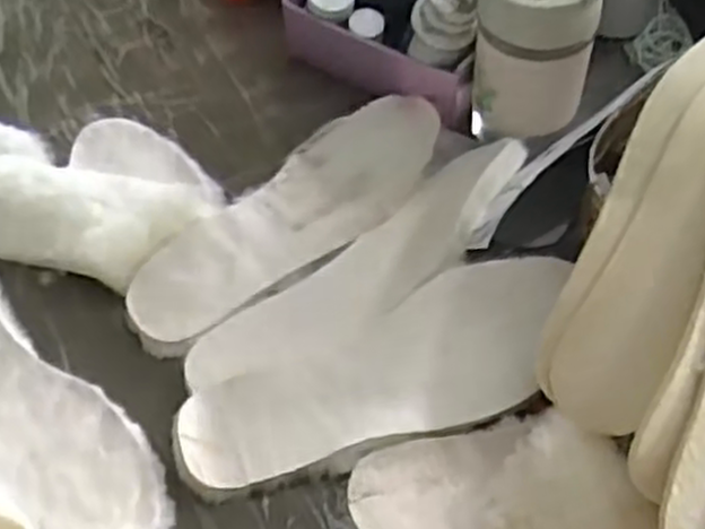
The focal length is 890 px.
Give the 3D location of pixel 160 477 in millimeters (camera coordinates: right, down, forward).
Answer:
(-114, 127, 542)

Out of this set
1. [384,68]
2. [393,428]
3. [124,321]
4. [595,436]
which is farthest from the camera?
[384,68]

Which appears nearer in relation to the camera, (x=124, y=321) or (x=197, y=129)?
(x=124, y=321)

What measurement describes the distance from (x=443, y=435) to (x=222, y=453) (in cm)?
13.3

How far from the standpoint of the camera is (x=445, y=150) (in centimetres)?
69.6

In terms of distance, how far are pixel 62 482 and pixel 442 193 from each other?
12.23 inches

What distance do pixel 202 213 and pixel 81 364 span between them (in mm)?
131

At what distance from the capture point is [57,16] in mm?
790

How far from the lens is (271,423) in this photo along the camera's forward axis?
550 millimetres

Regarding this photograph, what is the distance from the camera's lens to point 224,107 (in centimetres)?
72.8

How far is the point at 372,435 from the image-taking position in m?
0.545

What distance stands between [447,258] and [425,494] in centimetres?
15.2

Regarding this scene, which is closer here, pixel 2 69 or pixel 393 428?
pixel 393 428

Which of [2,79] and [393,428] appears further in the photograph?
[2,79]

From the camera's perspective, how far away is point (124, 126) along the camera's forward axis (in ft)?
2.250

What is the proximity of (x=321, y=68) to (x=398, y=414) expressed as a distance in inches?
12.63

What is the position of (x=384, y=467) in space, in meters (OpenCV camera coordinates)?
(0.020, 0.121, 0.533)

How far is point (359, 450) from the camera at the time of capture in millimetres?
542

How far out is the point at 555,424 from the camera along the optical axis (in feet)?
1.605

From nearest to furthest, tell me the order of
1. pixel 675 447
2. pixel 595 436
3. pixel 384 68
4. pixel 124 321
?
pixel 675 447 → pixel 595 436 → pixel 124 321 → pixel 384 68

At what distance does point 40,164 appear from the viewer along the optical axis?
66.1 centimetres

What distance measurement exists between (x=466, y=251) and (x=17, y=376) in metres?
0.295

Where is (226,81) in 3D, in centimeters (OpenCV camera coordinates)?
(-10.2, -14.9, 74.0)
